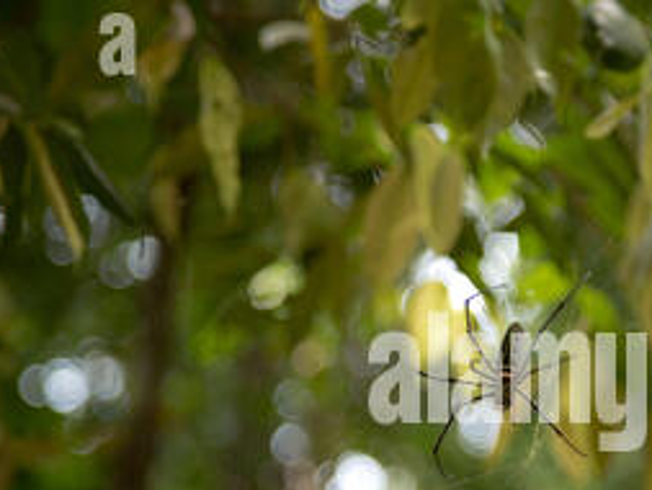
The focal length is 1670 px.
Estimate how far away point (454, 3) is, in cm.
107.3
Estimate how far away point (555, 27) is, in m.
1.081
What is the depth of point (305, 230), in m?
1.389
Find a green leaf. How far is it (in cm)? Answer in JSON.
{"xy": [220, 127], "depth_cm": 121.0}
